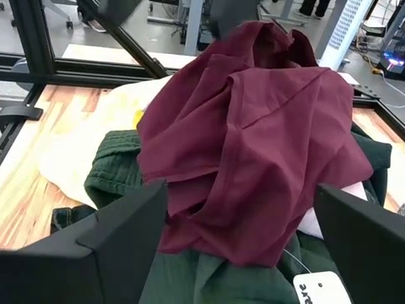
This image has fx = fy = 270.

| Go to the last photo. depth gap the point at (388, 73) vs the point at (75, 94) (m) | 2.30 |
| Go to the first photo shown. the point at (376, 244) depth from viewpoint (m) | 0.07 |
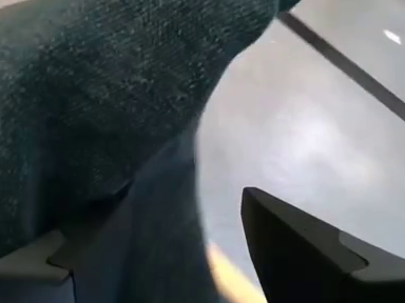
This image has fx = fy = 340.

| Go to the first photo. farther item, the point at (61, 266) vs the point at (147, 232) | point at (147, 232) |
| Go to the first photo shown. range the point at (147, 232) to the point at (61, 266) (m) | 0.04 |
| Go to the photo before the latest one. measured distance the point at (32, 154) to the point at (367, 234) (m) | 0.44 |
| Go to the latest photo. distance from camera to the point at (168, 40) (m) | 0.09 |
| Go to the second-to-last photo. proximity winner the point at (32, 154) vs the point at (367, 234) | point at (367, 234) |
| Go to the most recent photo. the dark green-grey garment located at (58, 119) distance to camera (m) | 0.08 |
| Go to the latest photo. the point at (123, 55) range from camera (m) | 0.08 |
